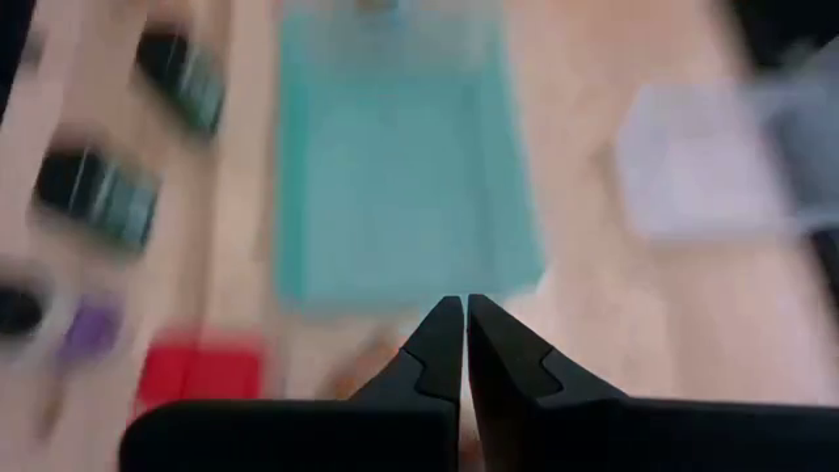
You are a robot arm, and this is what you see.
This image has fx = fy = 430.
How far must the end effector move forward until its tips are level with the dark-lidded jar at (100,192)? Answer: Estimated 17.2 centimeters.
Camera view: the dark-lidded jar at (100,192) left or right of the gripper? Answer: I'm going with left.
